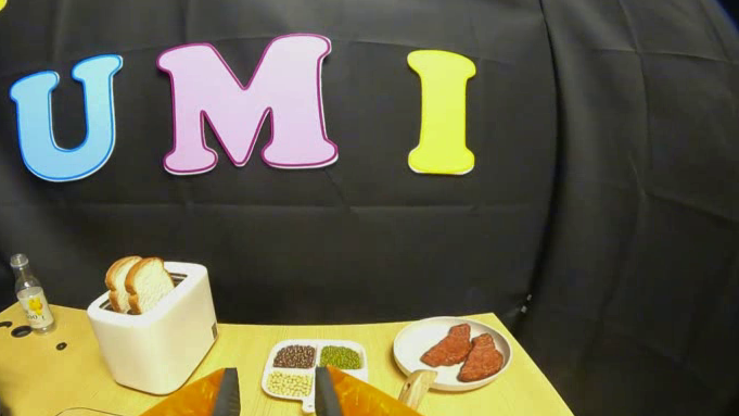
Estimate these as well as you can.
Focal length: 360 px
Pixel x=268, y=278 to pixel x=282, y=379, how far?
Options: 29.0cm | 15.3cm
29.0cm
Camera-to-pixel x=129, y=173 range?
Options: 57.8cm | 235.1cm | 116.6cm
57.8cm
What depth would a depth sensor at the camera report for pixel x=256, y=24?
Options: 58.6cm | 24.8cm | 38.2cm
58.6cm
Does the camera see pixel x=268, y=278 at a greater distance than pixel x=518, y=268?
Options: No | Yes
No
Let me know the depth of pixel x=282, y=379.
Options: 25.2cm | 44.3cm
44.3cm
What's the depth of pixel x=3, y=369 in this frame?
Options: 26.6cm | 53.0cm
26.6cm
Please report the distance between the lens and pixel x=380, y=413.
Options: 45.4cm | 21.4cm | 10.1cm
10.1cm
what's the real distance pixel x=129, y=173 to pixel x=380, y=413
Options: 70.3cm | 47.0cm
70.3cm
